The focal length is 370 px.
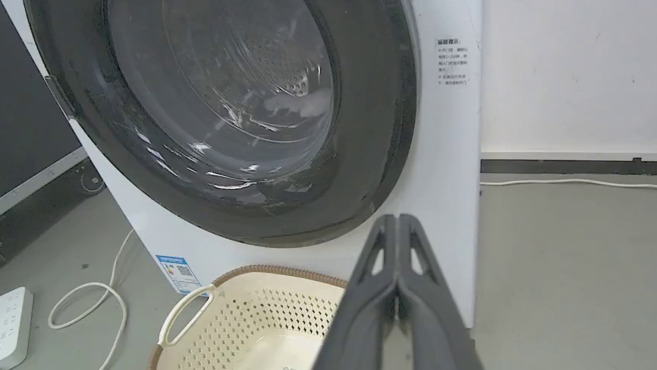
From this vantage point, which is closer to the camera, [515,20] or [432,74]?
[432,74]

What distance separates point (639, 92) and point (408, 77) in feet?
2.501

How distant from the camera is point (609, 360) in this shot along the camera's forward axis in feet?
1.672

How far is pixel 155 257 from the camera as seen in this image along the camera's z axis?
76.6 centimetres

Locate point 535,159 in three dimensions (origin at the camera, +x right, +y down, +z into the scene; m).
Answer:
(0.548, -0.071, 0.922)

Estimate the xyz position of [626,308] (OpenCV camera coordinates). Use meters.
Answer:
(0.526, 0.219, 0.570)

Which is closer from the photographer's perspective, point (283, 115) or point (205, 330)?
point (283, 115)

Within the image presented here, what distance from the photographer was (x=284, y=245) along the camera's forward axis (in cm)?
55.1

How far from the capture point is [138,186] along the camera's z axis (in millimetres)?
600

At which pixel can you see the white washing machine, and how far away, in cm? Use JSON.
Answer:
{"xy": [446, 161], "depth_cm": 42.9}

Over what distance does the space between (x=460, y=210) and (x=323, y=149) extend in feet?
0.626

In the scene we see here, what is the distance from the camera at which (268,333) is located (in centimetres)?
70.2

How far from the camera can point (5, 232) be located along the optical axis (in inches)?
49.01

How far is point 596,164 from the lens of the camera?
0.864m

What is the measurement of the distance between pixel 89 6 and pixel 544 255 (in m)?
0.847

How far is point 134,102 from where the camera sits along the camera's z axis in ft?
1.819

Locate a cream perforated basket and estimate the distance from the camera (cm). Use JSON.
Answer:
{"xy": [193, 358], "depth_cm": 60.0}

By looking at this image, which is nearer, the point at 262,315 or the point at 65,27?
the point at 65,27
